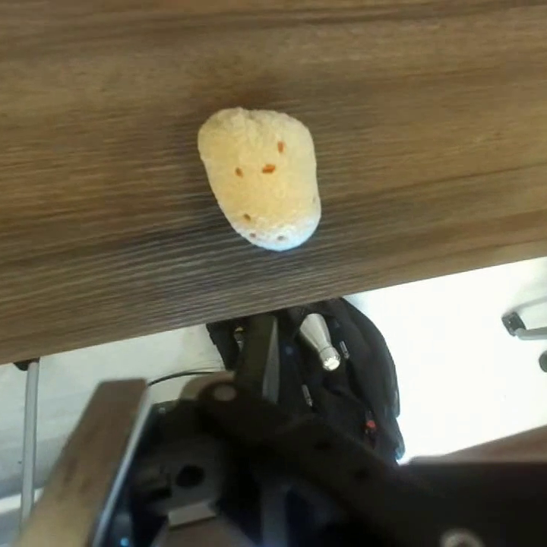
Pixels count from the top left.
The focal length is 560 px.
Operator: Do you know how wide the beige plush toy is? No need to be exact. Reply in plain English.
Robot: It's about 36 mm across.
